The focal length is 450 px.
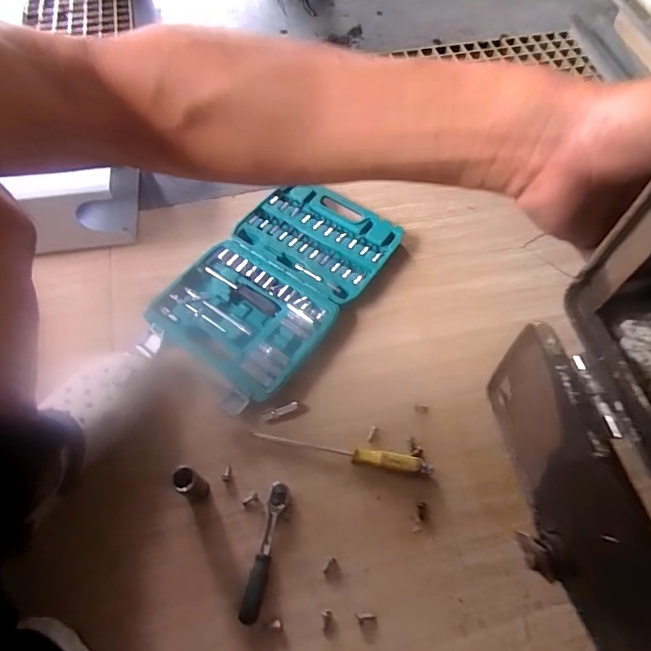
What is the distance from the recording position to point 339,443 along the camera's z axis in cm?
58.8

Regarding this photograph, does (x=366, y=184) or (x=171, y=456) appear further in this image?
(x=366, y=184)

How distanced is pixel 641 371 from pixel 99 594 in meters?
0.584

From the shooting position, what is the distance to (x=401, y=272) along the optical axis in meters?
0.746

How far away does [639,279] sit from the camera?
246 millimetres

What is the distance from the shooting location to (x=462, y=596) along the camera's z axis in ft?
1.663

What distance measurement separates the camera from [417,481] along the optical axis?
1.879 ft

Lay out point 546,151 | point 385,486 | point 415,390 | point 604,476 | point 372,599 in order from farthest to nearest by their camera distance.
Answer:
1. point 415,390
2. point 385,486
3. point 372,599
4. point 604,476
5. point 546,151

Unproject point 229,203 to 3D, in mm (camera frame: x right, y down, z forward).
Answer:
(-176, -223, 817)

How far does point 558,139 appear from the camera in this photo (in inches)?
7.51

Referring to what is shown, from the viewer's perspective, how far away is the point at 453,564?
524mm

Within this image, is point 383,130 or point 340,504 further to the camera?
point 340,504

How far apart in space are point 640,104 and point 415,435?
0.488m

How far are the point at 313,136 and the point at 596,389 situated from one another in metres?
0.191

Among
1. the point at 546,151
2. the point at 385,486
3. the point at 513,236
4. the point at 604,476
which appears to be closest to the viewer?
the point at 546,151

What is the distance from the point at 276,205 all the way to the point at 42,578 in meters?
0.615

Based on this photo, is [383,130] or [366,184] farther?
[366,184]

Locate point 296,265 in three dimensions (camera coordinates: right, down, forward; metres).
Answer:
(-0.046, -0.097, 0.716)

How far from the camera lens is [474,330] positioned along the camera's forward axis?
689 millimetres

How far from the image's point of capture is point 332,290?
27.29 inches

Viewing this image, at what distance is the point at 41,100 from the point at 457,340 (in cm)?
58.6

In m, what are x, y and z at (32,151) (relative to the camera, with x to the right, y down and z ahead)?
(-0.159, -0.094, 0.243)

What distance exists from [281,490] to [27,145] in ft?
1.473
